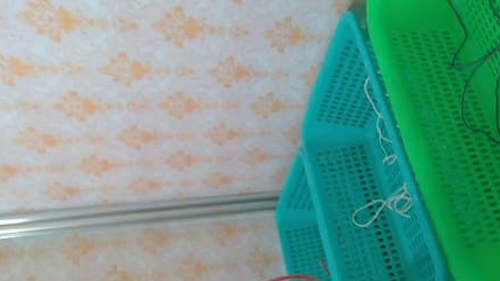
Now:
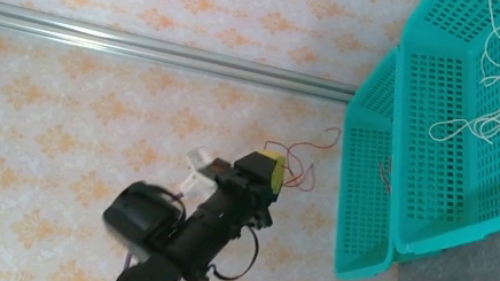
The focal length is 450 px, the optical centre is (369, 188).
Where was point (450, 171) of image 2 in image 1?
[383, 250]
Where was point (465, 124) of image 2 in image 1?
[383, 203]
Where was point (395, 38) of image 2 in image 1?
[298, 140]
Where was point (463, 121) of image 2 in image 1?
[381, 200]
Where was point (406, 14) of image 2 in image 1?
[300, 118]
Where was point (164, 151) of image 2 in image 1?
out of view
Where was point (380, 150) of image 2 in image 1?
[319, 244]
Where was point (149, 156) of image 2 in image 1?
out of view
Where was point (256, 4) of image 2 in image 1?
[156, 150]
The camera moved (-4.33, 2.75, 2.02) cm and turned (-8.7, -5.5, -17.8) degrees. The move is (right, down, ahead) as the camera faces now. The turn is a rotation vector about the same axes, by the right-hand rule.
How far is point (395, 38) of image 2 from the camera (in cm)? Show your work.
In image 1: (298, 140)
Lens distortion: small
With the camera's turn undone = (298, 140) rotated by (8.7, 5.5, 17.8) degrees = (369, 58)
Parallax in x = 369 - 395 = -26 px
Pixels from centre = 369 - 369 = 0 px
Depth = (focal length * move right - pixels from centre * move ahead) / parallax = (450 * (-4.33) - 0 * 2.02) / (-26) = (-1948.5 - 0) / (-26) = -1948.5 / (-26) = 74.9 cm
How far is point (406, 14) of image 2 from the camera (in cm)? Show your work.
In image 1: (300, 118)
Lens distortion: small
With the camera's turn undone = (300, 118) rotated by (8.7, 5.5, 17.8) degrees = (377, 36)
Parallax in x = 377 - 406 = -29 px
Pixels from centre = 377 - 369 = 8 px
Depth = (focal length * move right - pixels from centre * move ahead) / parallax = (450 * (-4.33) - 8 * 2.02) / (-29) = (-1948.5 - 16.16) / (-29) = -1964.66 / (-29) = 67.7 cm
